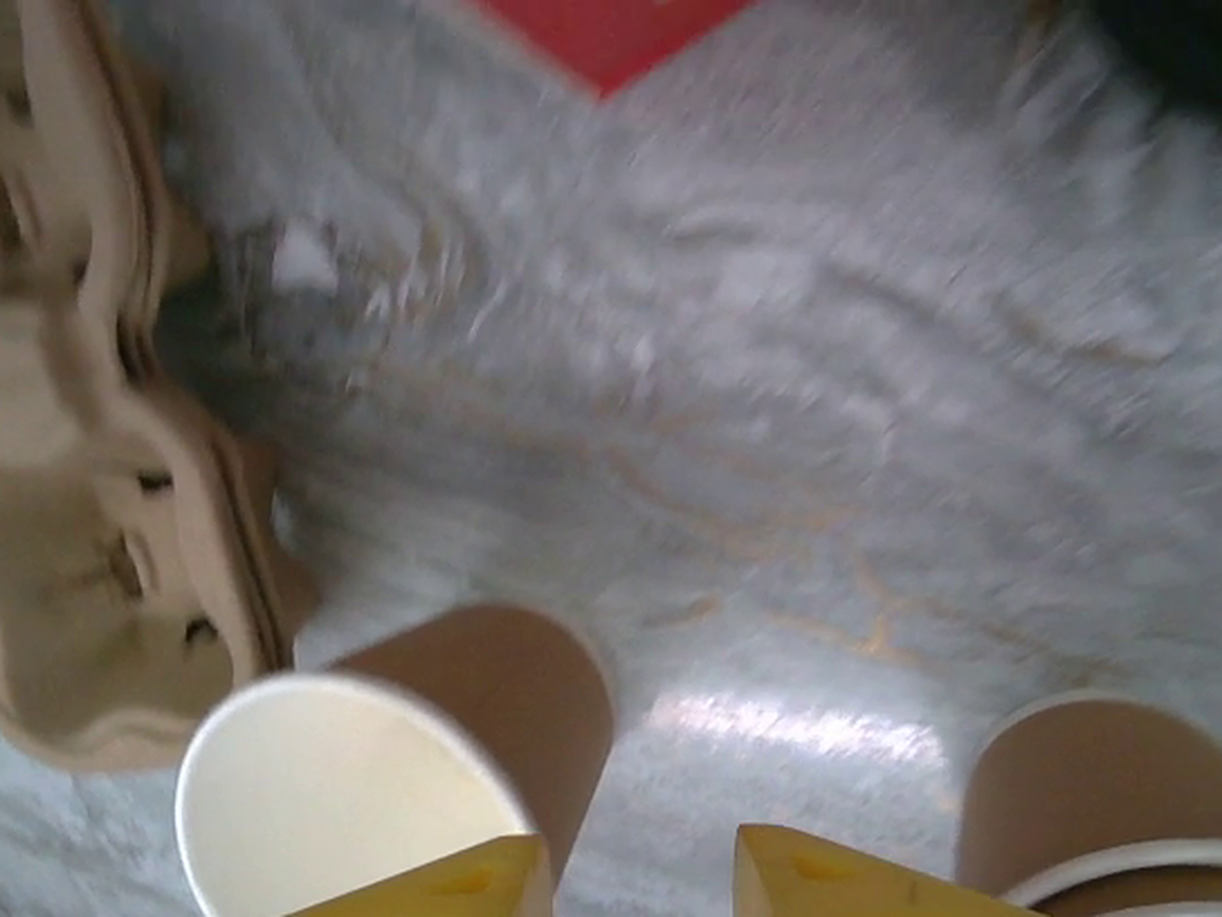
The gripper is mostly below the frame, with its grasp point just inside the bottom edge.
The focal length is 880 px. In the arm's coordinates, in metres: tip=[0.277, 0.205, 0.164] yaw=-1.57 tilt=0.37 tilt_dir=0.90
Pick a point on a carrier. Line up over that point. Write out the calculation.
Carrier: at (81, 551)
Spot straight below the gripper: (803, 556)
Offset right in the image ~ -0.214 m
Offset up in the image ~ -0.003 m
Image right, in the arm's axes = (cos(yaw), sin(yaw)) = (cos(-1.57), sin(-1.57)) = (0.001, -1.000)
Image up, in the arm's axes = (-sin(yaw), cos(yaw)) = (1.000, 0.001)
Move = offset right * image right + offset up * image up = -0.214 * (0.001, -1.000) + (-0.003) * (1.000, 0.001) = (-0.003, 0.214) m
Goal = tip + move = (0.277, 0.205) + (-0.003, 0.214) = (0.274, 0.419) m
Length of the move = sqrt((-0.003)**2 + 0.214**2) = 0.214 m
Lined up already (within 0.02 m)? 0.214 >= 0.02, so no
